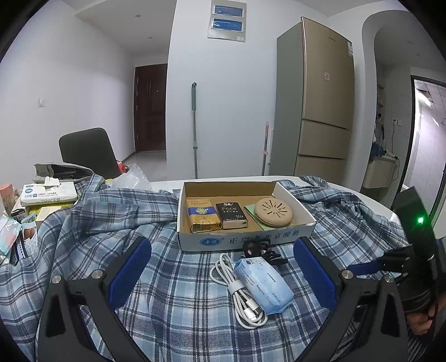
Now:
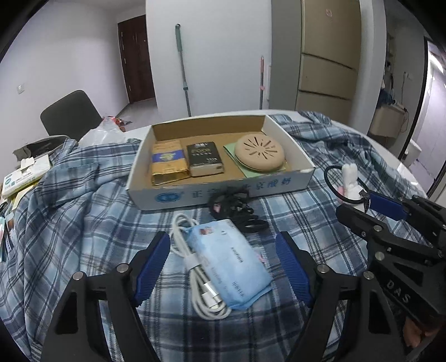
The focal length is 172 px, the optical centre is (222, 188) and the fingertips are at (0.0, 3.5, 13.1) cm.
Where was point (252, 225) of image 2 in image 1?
[275, 263]
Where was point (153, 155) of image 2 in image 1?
[188, 208]
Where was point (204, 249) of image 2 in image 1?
[250, 273]
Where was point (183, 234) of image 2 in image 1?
[228, 267]
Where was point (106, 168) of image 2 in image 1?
[145, 212]
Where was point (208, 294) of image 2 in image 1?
[249, 309]
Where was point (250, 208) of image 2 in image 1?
[273, 251]
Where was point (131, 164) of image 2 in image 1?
[168, 213]
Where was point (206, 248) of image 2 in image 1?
[251, 273]
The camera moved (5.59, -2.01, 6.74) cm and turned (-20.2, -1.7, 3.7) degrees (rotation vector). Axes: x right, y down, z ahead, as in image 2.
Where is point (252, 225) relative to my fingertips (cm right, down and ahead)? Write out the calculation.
In image 1: (275, 263)
Lens distortion: too large to triangulate
Estimated depth ≈ 17.8 cm
Right of the camera ≈ 3.2 cm
Down from the camera ≈ 4.0 cm
From the fingertips = (right, down, depth) - fingertips = (3.2, 4.0, 17.8) - (0.0, 3.5, 13.1) = (3.2, 0.5, 4.7) cm
Between the fingers? no
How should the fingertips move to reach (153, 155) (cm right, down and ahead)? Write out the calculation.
In image 1: (188, 208)
Lens distortion: too large to triangulate
Estimated depth ≈ 25.8 cm
Right of the camera ≈ -11.2 cm
Down from the camera ≈ -5.3 cm
From the fingertips = (right, down, depth) - fingertips = (-11.2, -5.3, 25.8) - (0.0, 3.5, 13.1) = (-11.2, -8.8, 12.7) cm
Between the fingers? no
